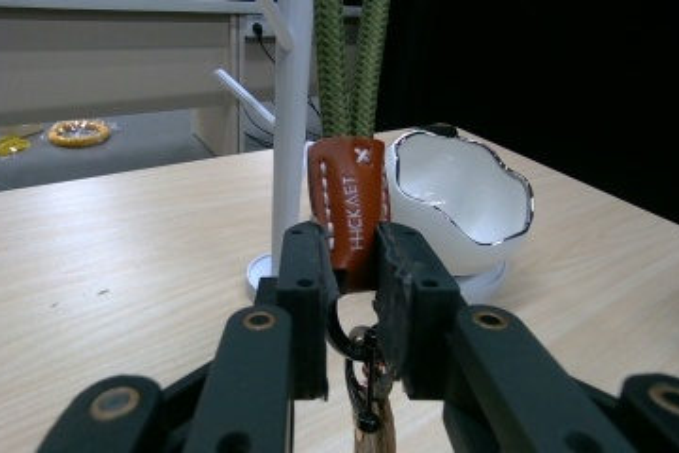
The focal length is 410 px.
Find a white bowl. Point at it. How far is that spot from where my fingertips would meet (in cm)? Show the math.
Where the fingertips would meet: pixel (351, 253), depth ≈ 11.4 cm
White bowl: pixel (459, 197), depth ≈ 39.3 cm
Forward = object depth − fingertip depth = 39.3 − 11.4 = 27.9 cm
Right of the fingertips ≈ 12.7 cm
Down from the fingertips ≈ -3.6 cm
Total distance = √(forward² + right² + down²) = √(27.9² + 12.7² + (-3.6)²) = 30.9 cm
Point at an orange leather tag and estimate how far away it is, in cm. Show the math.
Position in the image: (347, 193)
Edge pixels: (343, 138), (356, 289)
Span in the image = √((356 − 343)² + (289 − 138)²) = 152 px
True span ≈ 4.0 cm
Depth = focal length × true span / span in the image = 410 × 4.0 / 152 = 10.8 cm
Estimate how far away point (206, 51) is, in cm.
156.8
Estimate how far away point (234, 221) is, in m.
0.41
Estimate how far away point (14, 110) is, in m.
1.35
